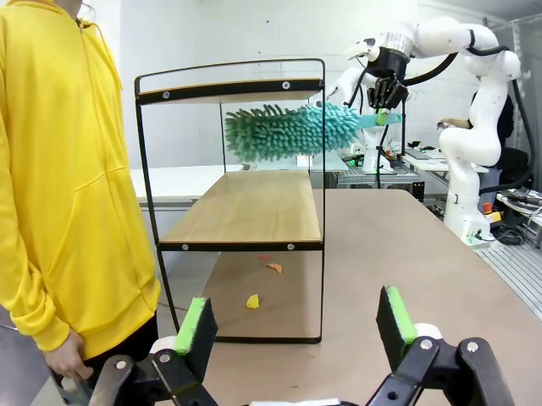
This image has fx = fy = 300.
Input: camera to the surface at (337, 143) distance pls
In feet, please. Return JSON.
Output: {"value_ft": 1.9}
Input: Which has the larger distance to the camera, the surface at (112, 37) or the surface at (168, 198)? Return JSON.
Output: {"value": "surface at (112, 37)"}
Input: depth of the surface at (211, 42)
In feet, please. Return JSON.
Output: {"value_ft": 10.4}
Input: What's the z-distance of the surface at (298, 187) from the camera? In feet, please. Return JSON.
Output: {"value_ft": 1.8}
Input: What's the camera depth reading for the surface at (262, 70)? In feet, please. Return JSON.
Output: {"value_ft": 10.8}
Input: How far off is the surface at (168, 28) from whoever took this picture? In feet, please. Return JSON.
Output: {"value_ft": 7.4}
